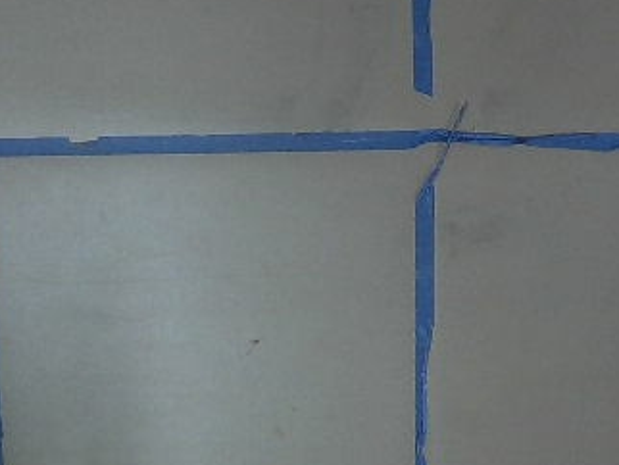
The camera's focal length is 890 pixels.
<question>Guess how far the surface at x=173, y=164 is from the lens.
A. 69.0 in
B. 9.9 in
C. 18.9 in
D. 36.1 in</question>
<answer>C. 18.9 in</answer>
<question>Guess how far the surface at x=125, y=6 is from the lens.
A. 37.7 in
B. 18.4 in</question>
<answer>B. 18.4 in</answer>
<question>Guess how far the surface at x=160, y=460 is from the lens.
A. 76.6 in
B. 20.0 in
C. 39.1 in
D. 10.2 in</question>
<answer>B. 20.0 in</answer>
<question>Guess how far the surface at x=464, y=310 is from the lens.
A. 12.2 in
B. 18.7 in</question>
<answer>B. 18.7 in</answer>
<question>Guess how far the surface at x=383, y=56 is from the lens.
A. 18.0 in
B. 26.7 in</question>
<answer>A. 18.0 in</answer>
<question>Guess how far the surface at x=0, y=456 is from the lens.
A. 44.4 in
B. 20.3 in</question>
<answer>B. 20.3 in</answer>
